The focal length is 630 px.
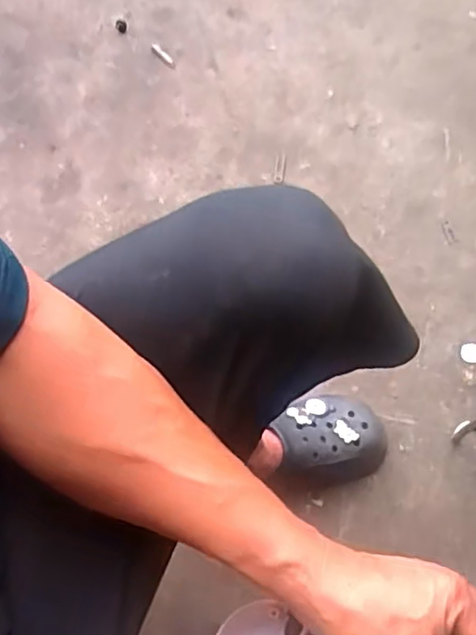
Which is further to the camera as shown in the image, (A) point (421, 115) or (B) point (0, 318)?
(A) point (421, 115)

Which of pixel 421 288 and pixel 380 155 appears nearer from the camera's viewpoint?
pixel 421 288

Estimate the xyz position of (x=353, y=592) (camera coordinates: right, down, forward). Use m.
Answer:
(0.061, 0.145, 0.313)

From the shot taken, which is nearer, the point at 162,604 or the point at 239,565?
the point at 239,565

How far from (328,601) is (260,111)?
3.050 ft

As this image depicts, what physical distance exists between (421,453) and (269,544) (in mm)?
483

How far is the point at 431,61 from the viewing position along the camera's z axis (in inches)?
45.22

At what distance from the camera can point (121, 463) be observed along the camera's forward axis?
1.028 ft

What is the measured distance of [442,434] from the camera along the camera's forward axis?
75.3 centimetres

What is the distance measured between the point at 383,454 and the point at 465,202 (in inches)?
17.58

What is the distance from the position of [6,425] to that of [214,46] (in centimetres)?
108.9

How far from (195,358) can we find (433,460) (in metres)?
0.503

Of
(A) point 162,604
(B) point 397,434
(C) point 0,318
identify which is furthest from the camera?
(B) point 397,434

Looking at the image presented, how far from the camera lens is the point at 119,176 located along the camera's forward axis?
1.064 metres

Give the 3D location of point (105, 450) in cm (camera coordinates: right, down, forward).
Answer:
(-6.4, 6.7, 31.2)

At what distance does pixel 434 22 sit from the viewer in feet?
3.892

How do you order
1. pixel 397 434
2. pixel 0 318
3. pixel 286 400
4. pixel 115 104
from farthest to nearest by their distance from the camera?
pixel 115 104
pixel 397 434
pixel 286 400
pixel 0 318

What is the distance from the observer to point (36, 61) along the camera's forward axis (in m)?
1.240

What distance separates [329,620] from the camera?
1.015 feet

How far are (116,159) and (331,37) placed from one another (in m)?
0.475

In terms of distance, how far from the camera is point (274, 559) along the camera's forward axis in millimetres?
316

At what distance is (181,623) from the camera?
2.183 ft

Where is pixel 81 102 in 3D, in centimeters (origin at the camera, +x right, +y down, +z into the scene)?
(-26.8, -36.9, 115.6)
